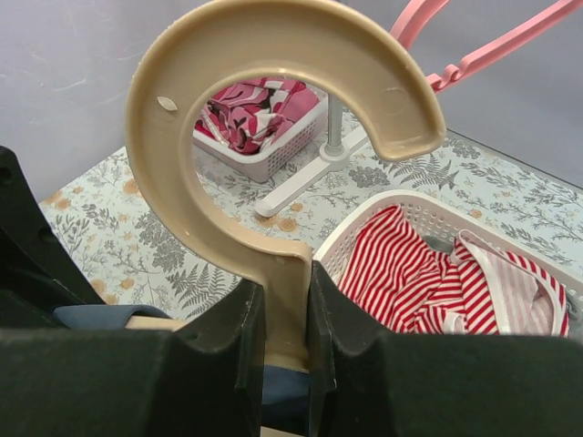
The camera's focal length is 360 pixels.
What distance separates the surface at (296, 130) from the curved hook at (274, 55)?
=> 52.4 cm
depth of the white basket at (410, 205)
=> 52.2 cm
In this picture, how far from the camera is the curved hook at (274, 55)?
=> 7.4 cm
How far is the surface at (18, 73) away from the white basket at (410, 205)?
=> 66.8 cm
please estimate depth for the surface at (451, 97)
=> 67.3 cm
Need the closer of the surface at (260, 248) and the surface at (274, 200) to the camera.
=> The surface at (260, 248)
